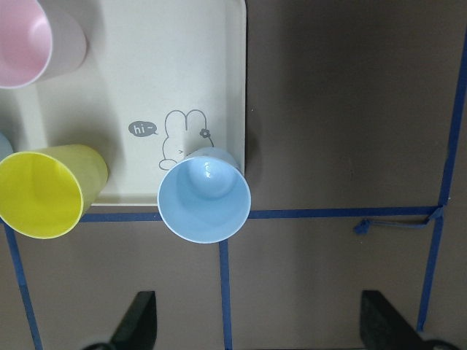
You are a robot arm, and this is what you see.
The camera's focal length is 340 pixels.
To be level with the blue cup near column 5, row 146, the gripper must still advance 7.1 inches.
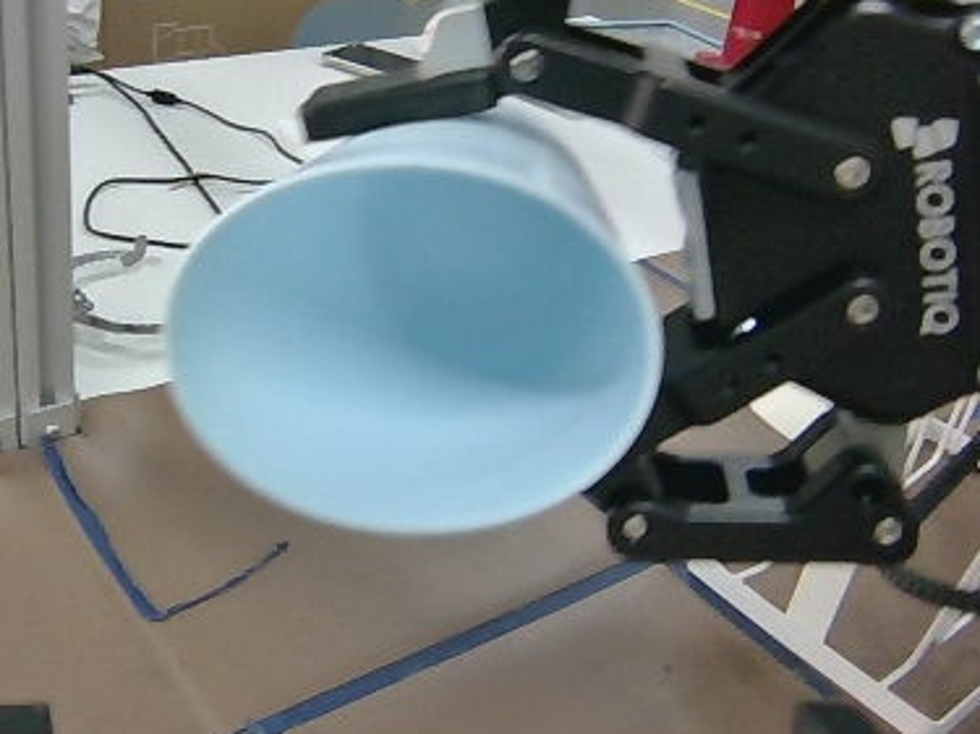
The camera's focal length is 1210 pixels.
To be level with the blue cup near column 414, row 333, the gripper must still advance 3.1 inches.
